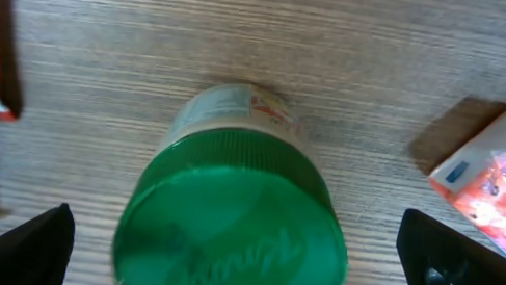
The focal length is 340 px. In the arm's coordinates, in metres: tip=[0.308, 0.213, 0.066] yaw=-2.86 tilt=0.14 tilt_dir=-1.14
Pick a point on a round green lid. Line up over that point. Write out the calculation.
Round green lid: at (229, 225)
Spot straight below the gripper: (234, 225)
Offset right in the picture ≈ -0.001 m
Offset up in the picture ≈ 0.007 m
Picture right, in the arm's axes = (cos(yaw), sin(yaw)) = (cos(-2.86), sin(-2.86)) = (-0.961, -0.278)
Picture up, in the arm's axes = (-sin(yaw), cos(yaw)) = (0.278, -0.961)
Move = offset right · picture right + offset up · picture up = -0.001 · (-0.961, -0.278) + 0.007 · (0.278, -0.961) = (0.003, -0.006) m
New position = tip + move = (0.308, 0.213) + (0.003, -0.006) = (0.311, 0.207) m
Length of the move = √(0.003² + (-0.006)²) = 0.007 m
Already lined up (within 0.02 m)? 0.007 < 0.02, so yes
